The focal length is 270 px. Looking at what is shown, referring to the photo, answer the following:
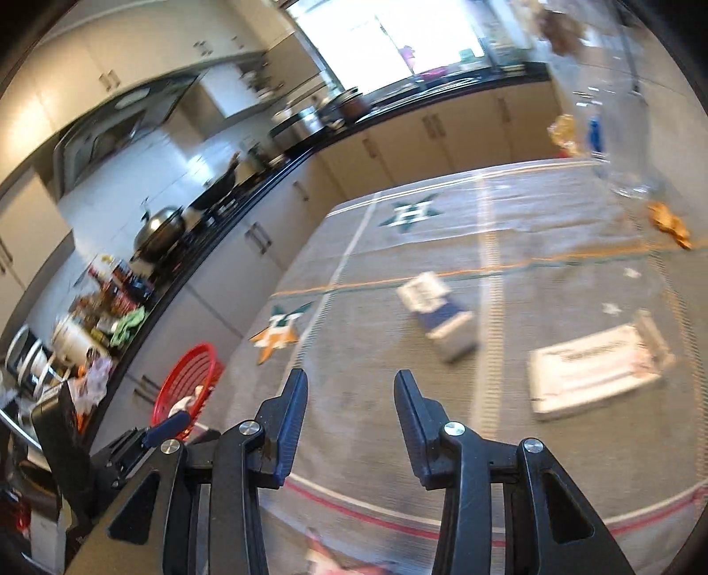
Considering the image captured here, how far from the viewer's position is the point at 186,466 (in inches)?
2.34

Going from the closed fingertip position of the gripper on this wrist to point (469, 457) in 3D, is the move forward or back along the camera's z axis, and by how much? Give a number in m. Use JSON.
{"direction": "back", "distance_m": 0.070}

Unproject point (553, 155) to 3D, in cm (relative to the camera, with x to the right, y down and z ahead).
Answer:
(105.4, -77.6, 93.6)

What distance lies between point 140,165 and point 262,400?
5.280ft

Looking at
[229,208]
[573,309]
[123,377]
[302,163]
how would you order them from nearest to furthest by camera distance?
[573,309], [123,377], [229,208], [302,163]

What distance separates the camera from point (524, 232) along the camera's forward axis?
26.2cm

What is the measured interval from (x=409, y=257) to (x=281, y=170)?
3.991 feet

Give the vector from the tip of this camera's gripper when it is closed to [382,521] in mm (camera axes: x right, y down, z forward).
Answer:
(23, 117, 18)

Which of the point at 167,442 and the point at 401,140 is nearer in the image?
the point at 167,442

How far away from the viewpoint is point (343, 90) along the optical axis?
157.4 centimetres

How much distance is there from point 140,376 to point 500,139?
184.3cm

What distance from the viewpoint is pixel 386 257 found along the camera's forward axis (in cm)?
36.1

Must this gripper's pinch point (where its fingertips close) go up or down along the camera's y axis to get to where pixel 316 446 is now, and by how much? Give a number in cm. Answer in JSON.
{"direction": "down", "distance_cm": 9.0}

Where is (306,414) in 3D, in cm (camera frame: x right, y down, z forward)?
(-4.1, 10.7, 24.8)

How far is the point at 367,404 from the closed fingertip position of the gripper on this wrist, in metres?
0.110

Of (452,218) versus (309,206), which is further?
(309,206)

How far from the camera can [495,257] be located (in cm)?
26.3

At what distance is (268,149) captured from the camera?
1705 mm

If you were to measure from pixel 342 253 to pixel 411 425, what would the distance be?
369mm

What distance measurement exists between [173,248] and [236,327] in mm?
523

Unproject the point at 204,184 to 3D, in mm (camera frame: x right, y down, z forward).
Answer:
(-785, -655, 1216)

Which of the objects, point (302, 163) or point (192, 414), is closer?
point (192, 414)

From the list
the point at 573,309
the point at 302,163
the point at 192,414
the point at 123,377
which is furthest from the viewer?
the point at 302,163

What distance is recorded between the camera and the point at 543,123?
33.09 inches

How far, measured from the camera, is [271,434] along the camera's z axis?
7.6 cm

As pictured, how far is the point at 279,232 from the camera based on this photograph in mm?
1243

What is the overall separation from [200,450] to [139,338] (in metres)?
0.894
